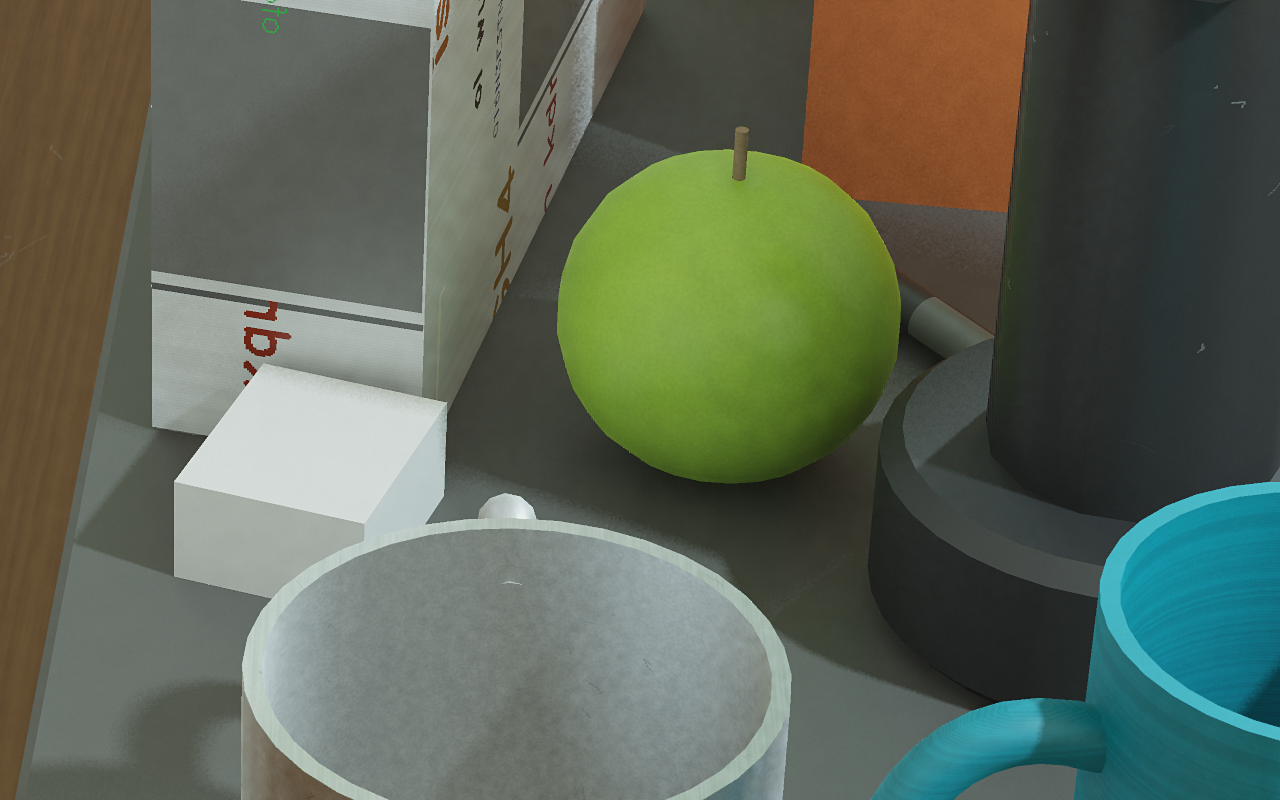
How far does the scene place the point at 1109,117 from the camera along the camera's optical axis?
821mm

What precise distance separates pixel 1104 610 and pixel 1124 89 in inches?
5.23

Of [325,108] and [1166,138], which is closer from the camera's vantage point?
[1166,138]

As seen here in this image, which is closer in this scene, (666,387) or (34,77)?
(666,387)

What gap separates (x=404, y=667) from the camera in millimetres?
783

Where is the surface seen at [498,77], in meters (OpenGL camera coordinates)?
(-0.027, 0.062, -0.940)

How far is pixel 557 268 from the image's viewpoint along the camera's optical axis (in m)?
0.993

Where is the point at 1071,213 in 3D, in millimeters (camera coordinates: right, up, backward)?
(74, 32, -834)

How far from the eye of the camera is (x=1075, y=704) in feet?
2.351

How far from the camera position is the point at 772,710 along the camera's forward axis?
73.6 cm

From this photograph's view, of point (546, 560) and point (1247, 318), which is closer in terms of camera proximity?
point (546, 560)

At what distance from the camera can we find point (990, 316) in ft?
3.234

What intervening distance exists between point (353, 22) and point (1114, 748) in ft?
0.777

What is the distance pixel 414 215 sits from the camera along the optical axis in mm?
896

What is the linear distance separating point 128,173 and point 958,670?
1531 mm

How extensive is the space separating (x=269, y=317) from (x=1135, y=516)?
0.171m

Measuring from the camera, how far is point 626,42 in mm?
1075

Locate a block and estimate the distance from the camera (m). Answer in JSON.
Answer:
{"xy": [304, 478], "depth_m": 0.884}
